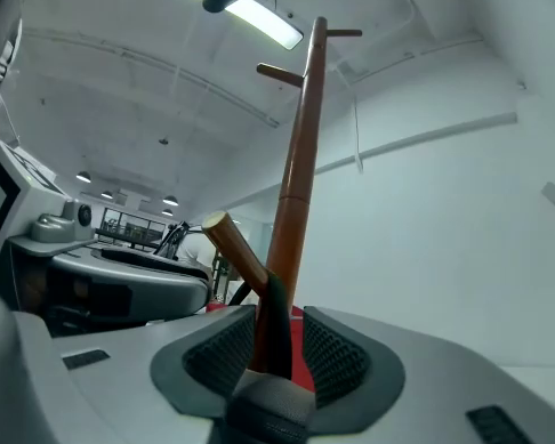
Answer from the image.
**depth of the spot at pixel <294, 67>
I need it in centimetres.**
173.0 centimetres

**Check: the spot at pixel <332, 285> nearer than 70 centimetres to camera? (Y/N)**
N

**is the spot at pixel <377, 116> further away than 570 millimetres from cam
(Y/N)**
Y

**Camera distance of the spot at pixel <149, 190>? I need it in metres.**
5.229 metres

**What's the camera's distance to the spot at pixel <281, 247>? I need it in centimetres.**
15.6 centimetres

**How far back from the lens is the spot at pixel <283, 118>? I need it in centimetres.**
254.1 centimetres

